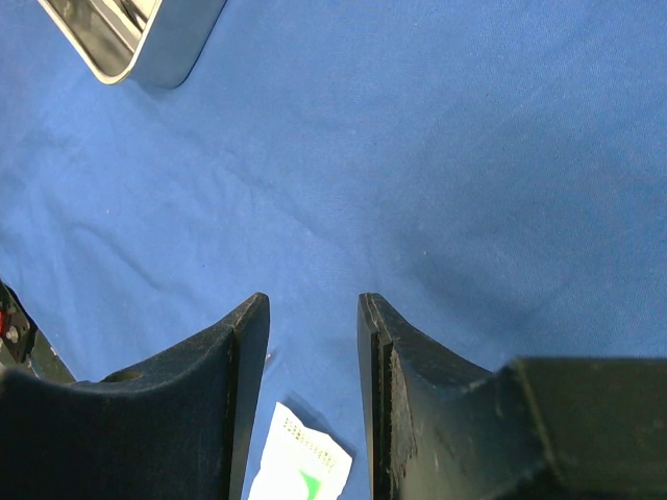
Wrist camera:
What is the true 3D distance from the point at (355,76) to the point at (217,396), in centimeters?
18.8 cm

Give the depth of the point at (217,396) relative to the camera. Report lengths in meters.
0.080 m

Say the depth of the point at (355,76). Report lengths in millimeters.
219 mm

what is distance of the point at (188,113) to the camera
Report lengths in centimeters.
28.6 cm

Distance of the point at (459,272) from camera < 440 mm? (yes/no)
yes

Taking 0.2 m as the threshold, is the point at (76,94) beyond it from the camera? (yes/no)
yes

